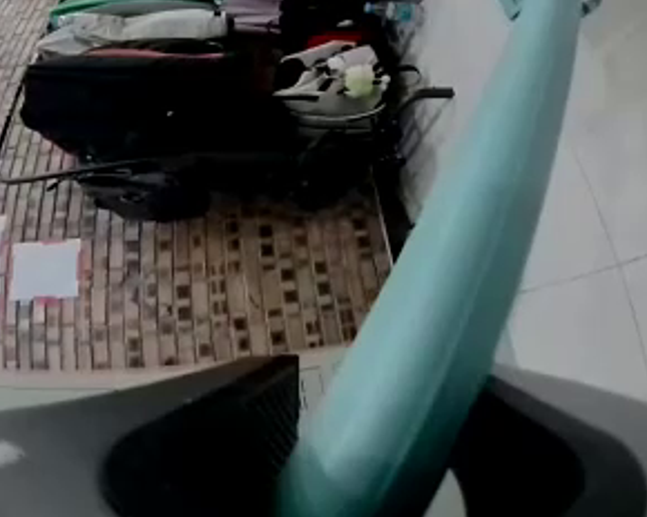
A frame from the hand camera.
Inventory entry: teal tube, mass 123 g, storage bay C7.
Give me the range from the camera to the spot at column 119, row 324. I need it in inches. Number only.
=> 41.3
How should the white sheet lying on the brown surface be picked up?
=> Gently, by one edge, without creasing it.
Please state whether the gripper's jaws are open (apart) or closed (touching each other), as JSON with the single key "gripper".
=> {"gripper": "open"}
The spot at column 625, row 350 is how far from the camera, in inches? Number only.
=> 18.6
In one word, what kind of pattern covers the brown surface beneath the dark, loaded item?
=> Mosaic
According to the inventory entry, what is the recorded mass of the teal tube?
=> 123 g
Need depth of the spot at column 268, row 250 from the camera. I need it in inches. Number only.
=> 46.5
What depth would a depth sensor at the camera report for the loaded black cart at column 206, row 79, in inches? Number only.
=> 32.2
